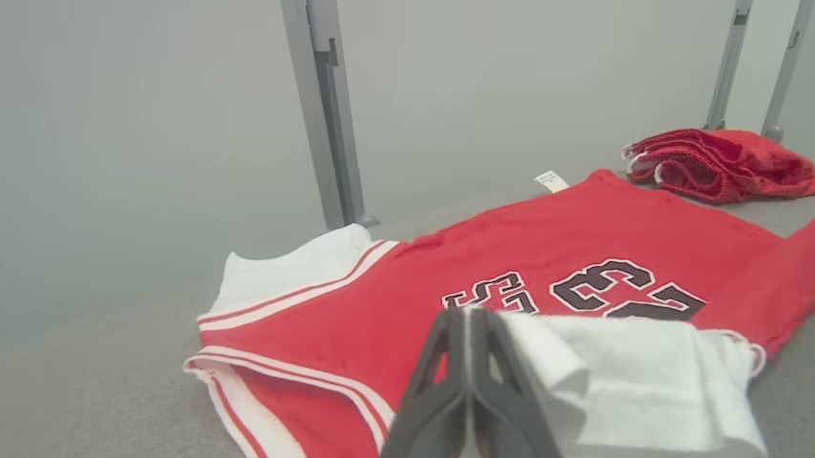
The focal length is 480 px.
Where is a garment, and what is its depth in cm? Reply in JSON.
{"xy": [601, 250], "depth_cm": 38.3}
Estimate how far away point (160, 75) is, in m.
0.53
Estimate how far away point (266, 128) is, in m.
0.63
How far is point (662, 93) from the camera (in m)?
1.08
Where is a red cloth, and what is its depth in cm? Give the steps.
Position in the image: (716, 165)
Edges: (722, 203), (724, 131)
Span in pixels = √((724 - 722)² + (203 - 131)²) = 72 px
Physical span ≈ 6.9 cm
Distance from the camera = focal length × physical span / span in pixels = 480 × 6.9 / 72 = 46.0 cm
